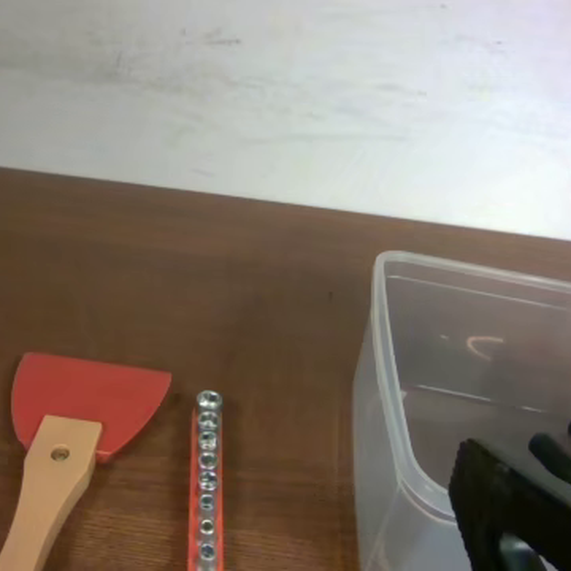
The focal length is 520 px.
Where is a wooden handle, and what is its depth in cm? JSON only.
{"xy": [61, 452], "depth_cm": 27.6}
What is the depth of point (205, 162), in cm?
60.5
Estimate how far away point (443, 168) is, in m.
0.588
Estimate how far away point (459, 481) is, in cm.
9.4
